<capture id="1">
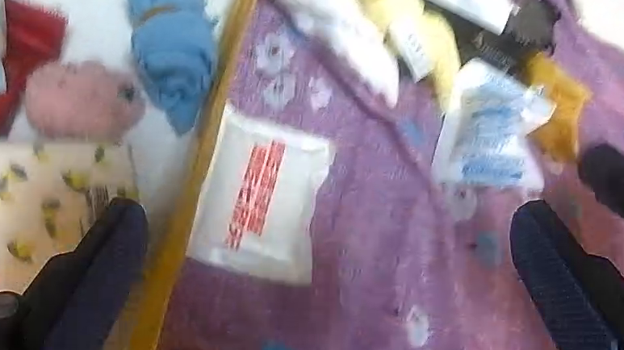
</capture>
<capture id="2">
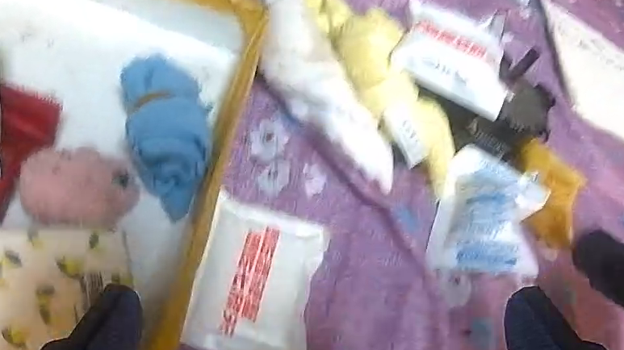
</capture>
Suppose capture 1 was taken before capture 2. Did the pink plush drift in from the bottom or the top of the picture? the top
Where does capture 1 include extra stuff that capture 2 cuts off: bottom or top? bottom
